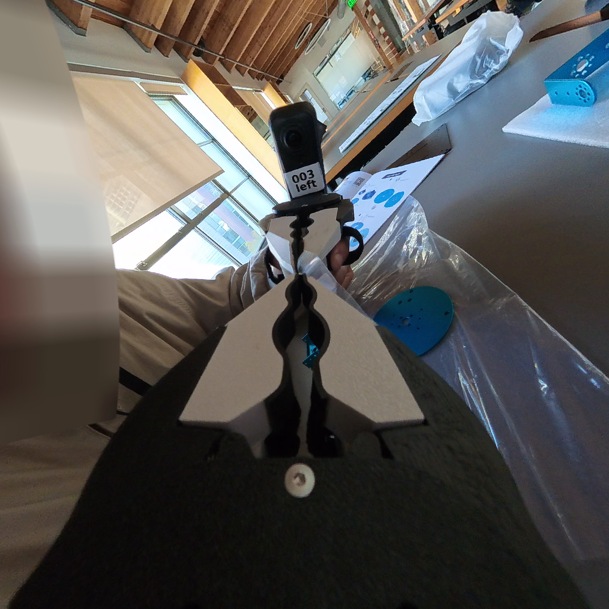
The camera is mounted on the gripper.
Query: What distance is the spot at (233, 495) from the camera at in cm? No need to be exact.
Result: About 5 centimetres from the camera.
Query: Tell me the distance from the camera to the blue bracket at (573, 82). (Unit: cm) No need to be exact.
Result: Maybe 22 centimetres.
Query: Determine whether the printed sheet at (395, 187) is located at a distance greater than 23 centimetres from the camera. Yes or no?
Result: yes
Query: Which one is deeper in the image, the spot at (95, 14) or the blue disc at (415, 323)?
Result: The more distant is the spot at (95, 14).
